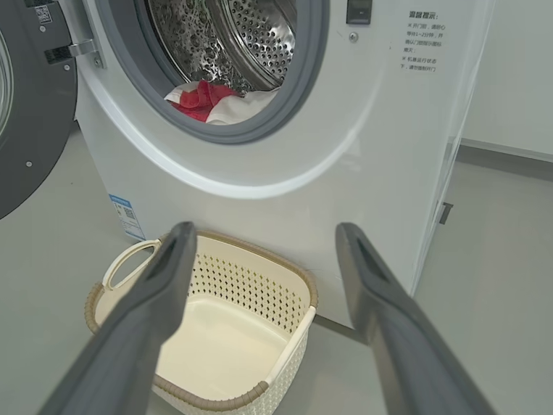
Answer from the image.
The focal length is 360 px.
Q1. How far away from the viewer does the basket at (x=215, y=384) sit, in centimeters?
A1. 48.3 cm

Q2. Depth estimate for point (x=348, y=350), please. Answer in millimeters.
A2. 546 mm

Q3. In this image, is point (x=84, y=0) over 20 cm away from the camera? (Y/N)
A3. Y

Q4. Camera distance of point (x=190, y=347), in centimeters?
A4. 53.7 cm

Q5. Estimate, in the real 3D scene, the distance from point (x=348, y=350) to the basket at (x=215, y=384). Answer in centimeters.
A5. 20.9 cm

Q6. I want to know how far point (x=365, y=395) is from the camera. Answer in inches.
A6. 19.1 in

